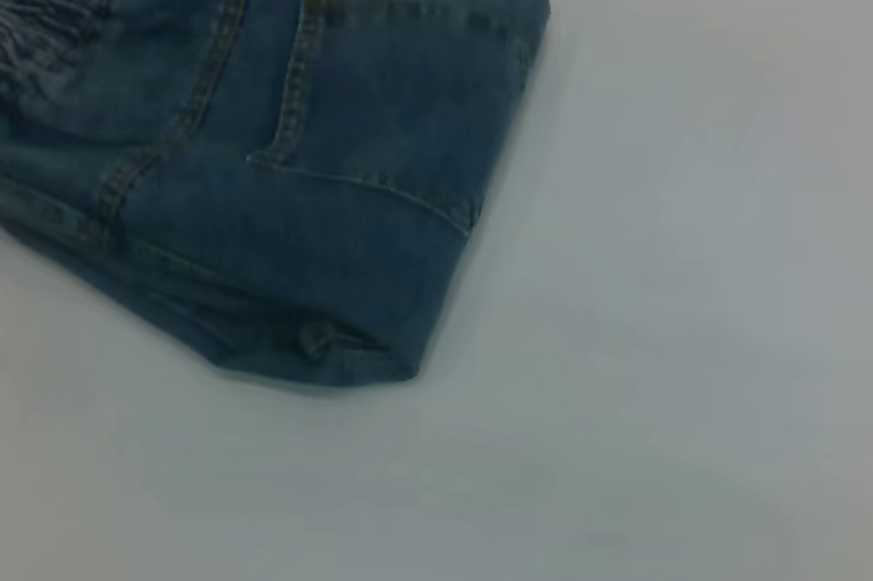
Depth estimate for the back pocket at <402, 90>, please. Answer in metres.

That's 0.502 metres.

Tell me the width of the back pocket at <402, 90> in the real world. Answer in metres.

Approximately 0.104 metres.

